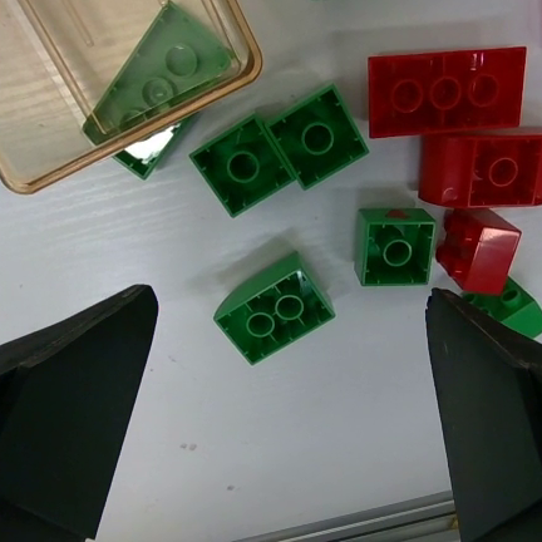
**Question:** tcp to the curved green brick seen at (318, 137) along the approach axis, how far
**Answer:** 0.082 meters.

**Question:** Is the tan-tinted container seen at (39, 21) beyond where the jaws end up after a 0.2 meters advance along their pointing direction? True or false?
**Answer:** False.

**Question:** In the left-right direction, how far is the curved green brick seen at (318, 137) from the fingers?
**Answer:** Right by 0.012 meters.

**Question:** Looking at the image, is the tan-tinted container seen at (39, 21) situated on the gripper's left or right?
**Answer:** Left.

